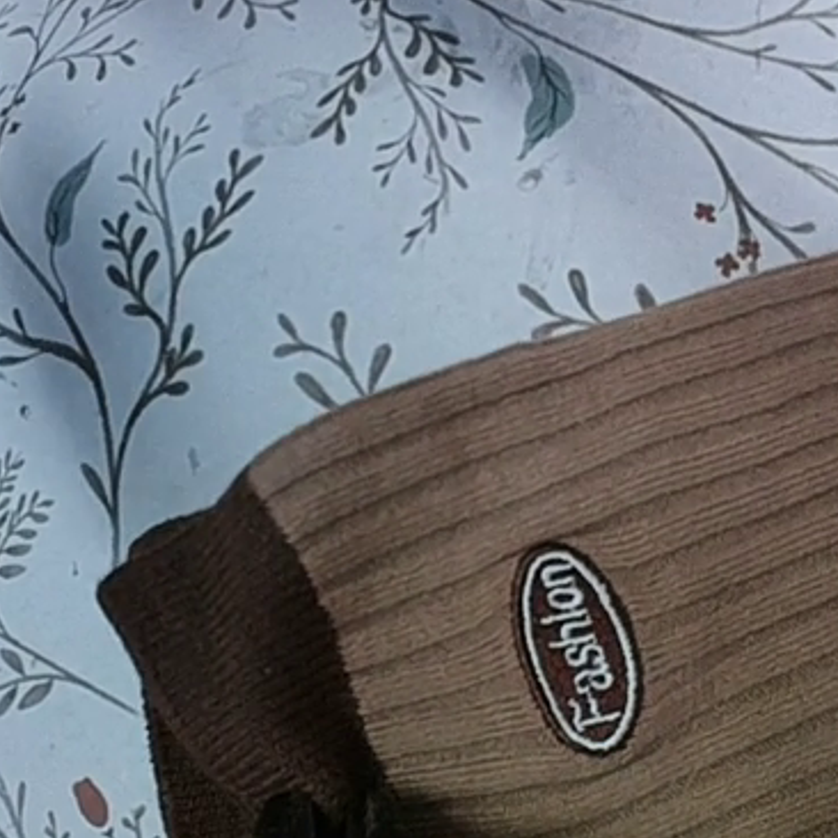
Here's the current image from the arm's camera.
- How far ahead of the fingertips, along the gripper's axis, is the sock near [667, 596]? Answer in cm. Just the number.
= 0.7
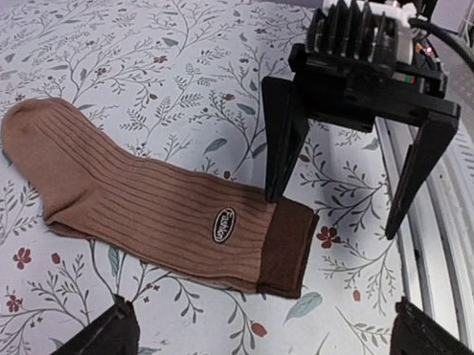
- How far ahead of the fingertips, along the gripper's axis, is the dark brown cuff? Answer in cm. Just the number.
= 9.8
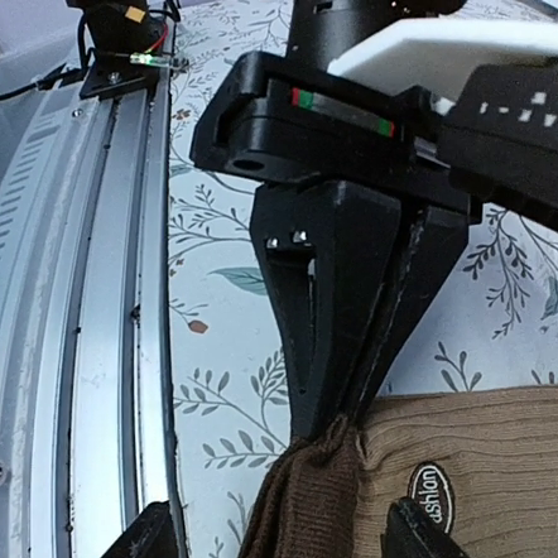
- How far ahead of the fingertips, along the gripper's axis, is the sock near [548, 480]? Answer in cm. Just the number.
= 1.7
